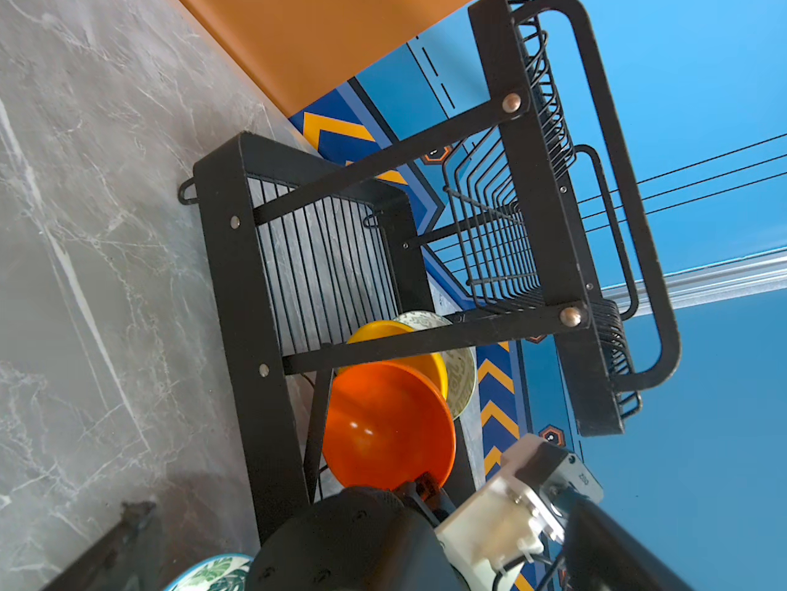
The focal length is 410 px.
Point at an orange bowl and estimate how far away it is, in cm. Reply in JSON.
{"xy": [388, 430], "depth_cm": 33.6}
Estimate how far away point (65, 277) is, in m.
0.237
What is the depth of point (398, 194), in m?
0.513
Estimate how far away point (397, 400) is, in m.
0.328
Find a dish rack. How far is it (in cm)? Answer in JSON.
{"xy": [314, 242], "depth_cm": 44.0}
